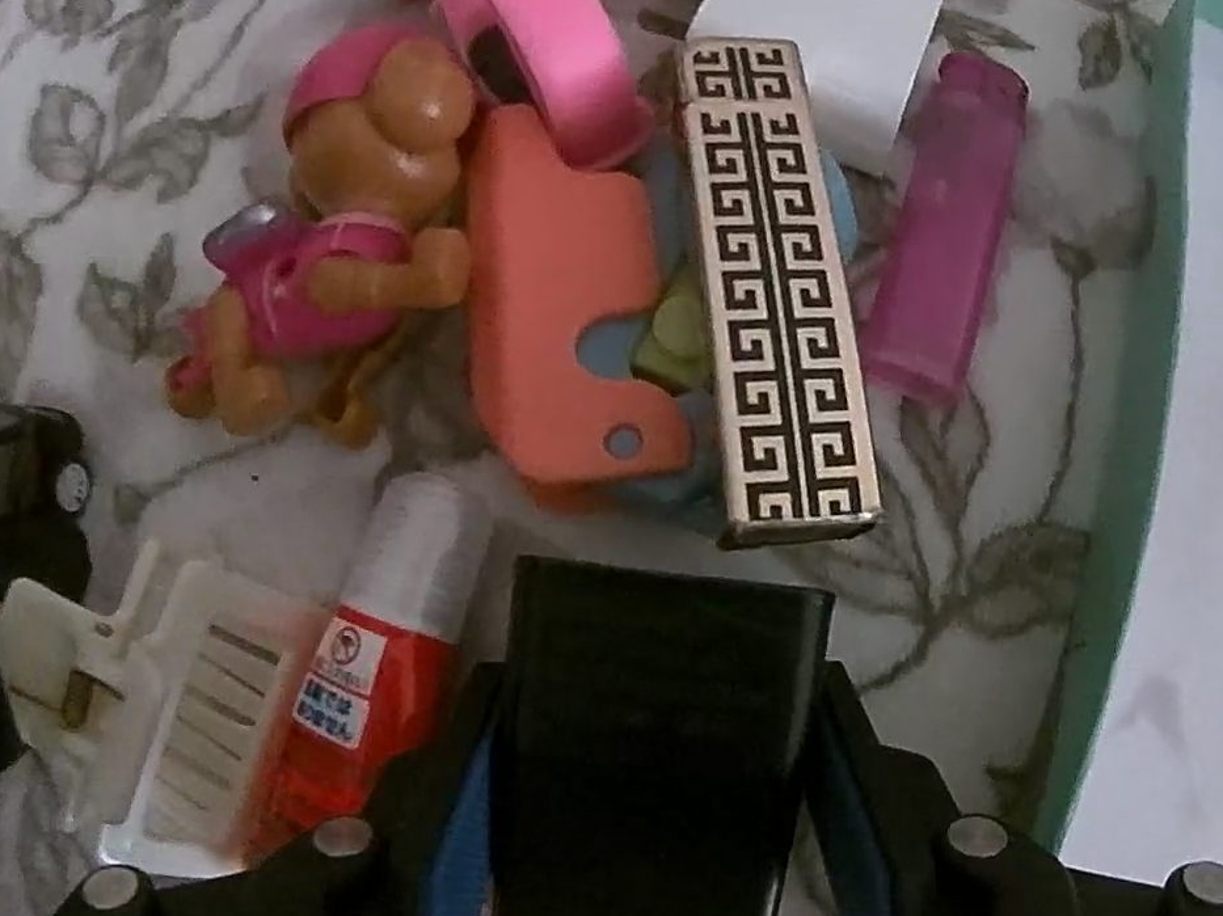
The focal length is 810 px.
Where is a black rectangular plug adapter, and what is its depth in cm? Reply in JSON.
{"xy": [646, 772], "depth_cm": 9.7}
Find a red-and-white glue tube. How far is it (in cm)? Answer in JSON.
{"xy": [370, 695], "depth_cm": 10.5}
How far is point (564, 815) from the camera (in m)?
0.097
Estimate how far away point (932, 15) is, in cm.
12.9
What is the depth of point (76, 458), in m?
0.133
